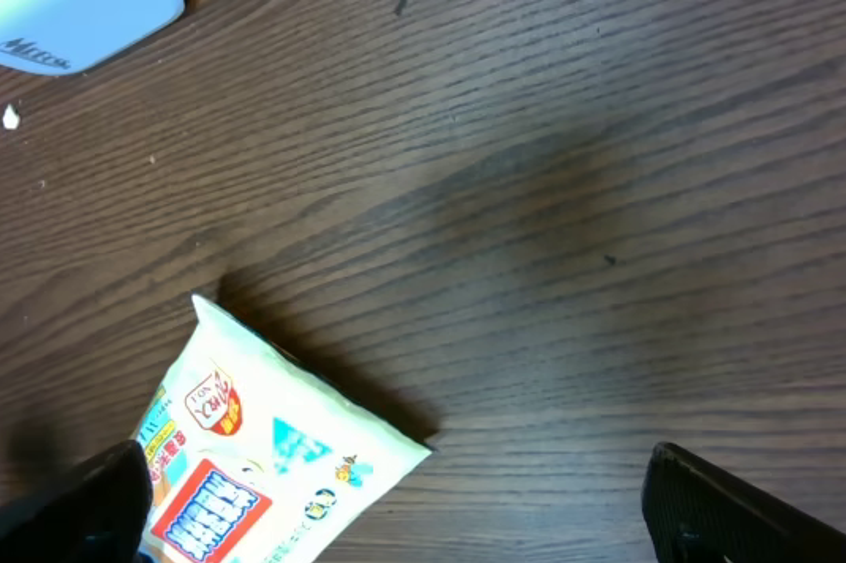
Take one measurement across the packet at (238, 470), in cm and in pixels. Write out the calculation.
Real size: about 12.0 cm
Endpoints: (148, 409), (335, 537)
Size in pixels = sqrt((335 - 148)^2 + (537 - 409)^2) = 227 px
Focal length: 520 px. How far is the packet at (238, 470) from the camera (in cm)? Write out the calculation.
Depth = focal length * real size / size in pixels = 520 * 12.0 / 227 = 27.5 cm
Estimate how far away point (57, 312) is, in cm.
30.6
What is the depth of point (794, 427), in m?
0.210
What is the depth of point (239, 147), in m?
0.244
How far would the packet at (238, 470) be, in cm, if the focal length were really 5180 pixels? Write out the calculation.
Depth = focal length * real size / size in pixels = 5180 * 12.0 / 227 = 273.8 cm
